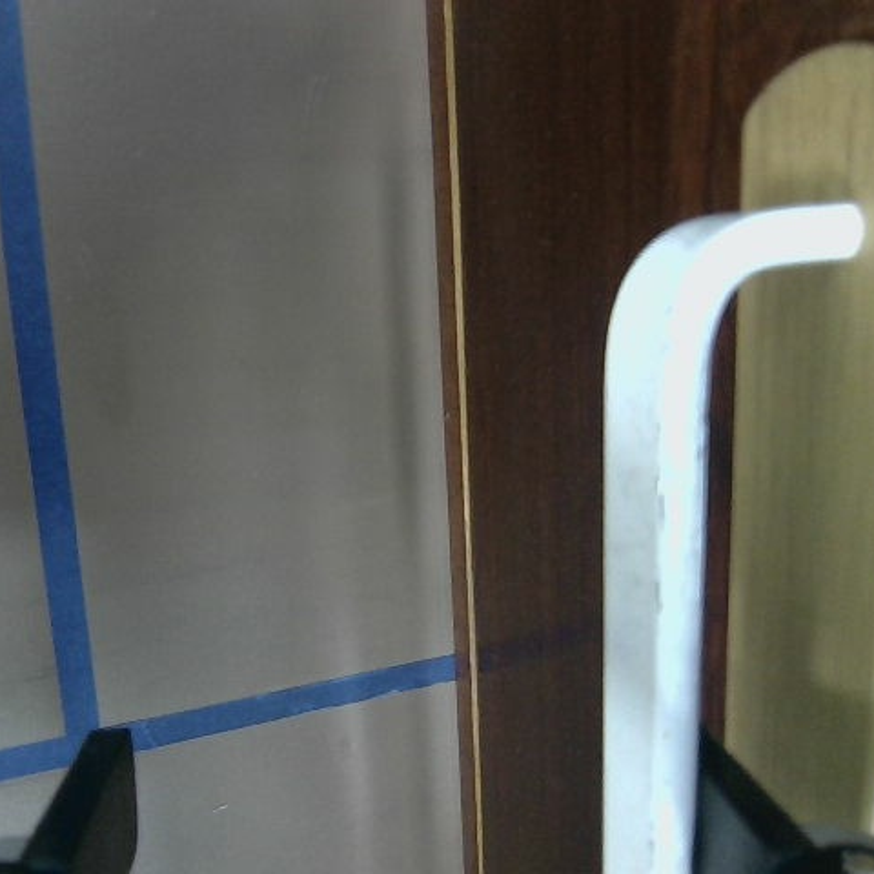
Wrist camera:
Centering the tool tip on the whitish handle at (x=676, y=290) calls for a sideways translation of 4 cm to the right.
